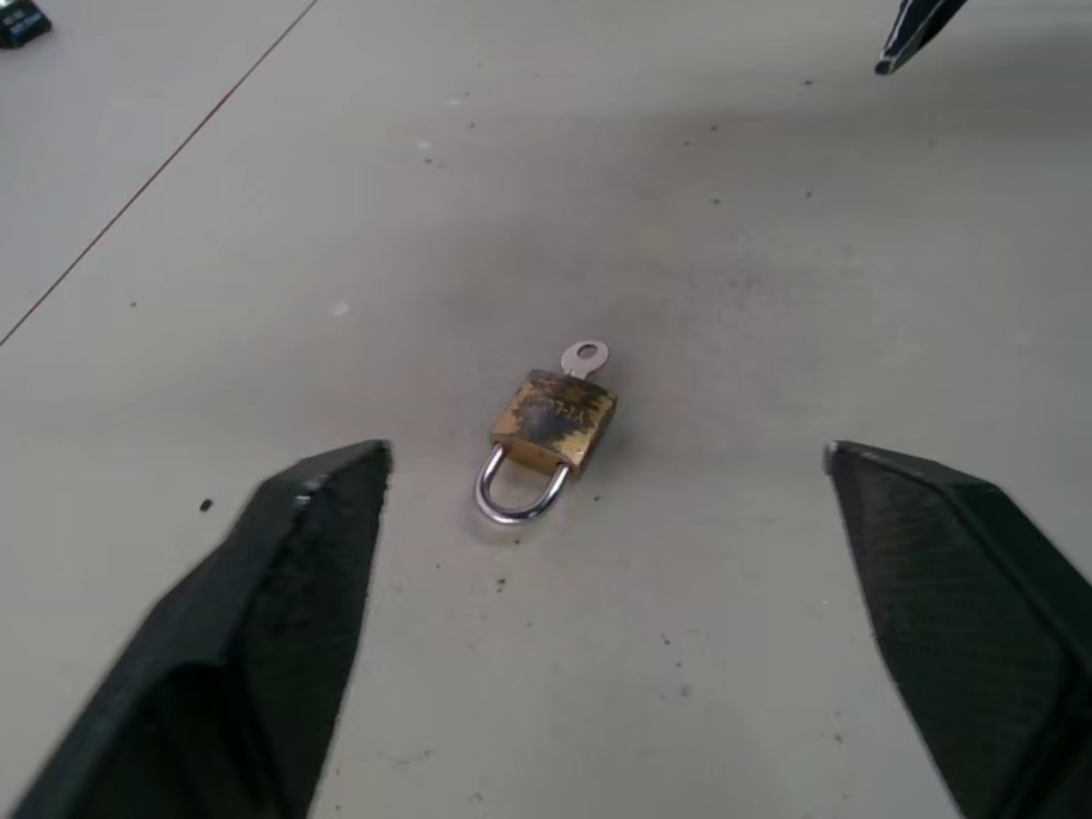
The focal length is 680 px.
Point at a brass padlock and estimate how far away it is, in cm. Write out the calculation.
Pixel: (551, 427)
Opposite edges: (508, 405), (589, 459)
Span in pixels = sqrt((589 - 508)^2 + (459 - 405)^2) = 97 px
Physical span: about 2.4 cm
Depth = focal length * physical span / span in pixels = 680 * 2.4 / 97 = 16.8 cm
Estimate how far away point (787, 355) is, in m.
0.177
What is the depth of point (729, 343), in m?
0.181
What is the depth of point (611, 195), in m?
0.226
